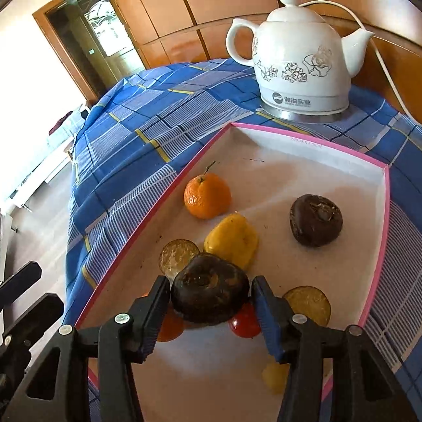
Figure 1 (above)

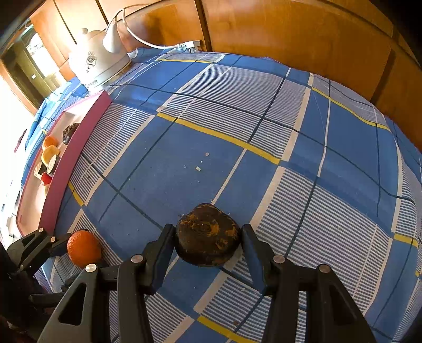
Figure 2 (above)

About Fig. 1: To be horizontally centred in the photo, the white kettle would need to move left.
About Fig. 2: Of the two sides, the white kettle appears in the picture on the left.
